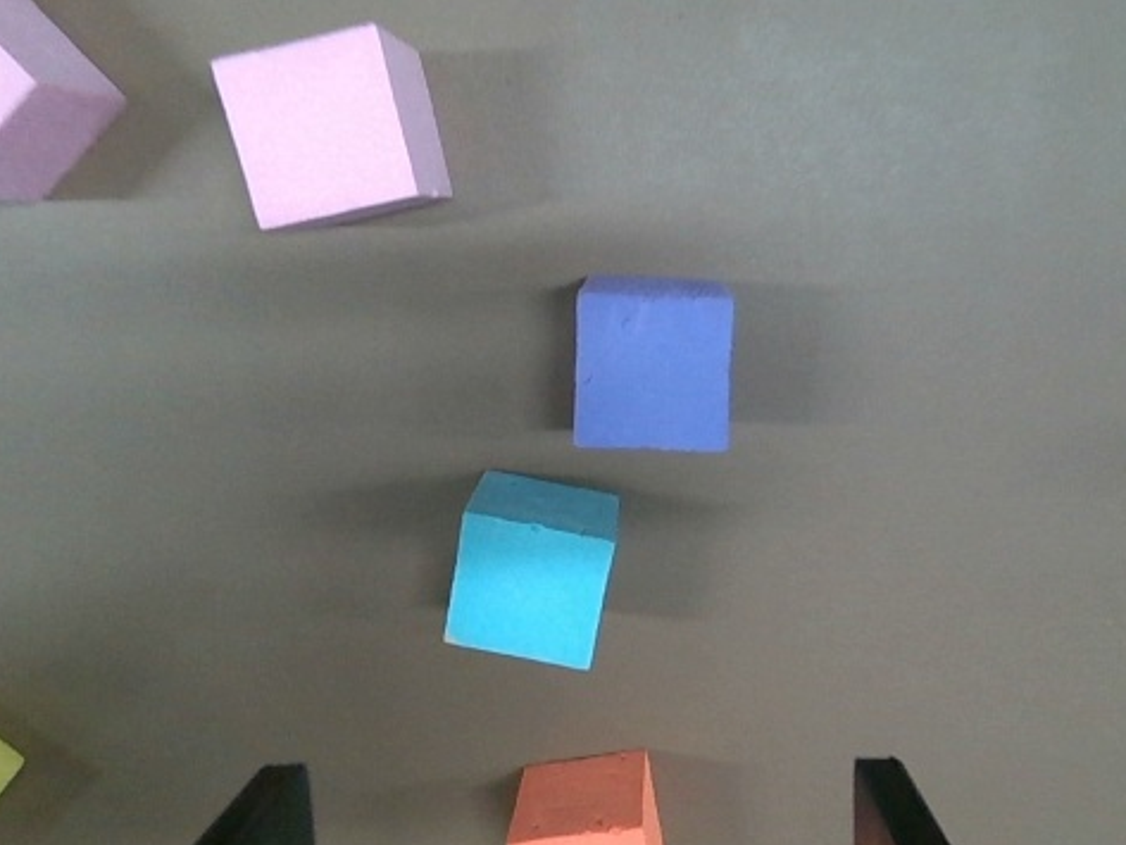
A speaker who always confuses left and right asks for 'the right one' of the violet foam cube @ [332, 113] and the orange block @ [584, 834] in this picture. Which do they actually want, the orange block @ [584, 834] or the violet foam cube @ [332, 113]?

the violet foam cube

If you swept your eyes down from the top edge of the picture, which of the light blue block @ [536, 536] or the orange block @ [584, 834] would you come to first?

the light blue block

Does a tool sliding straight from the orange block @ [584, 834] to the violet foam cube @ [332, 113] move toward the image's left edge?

yes

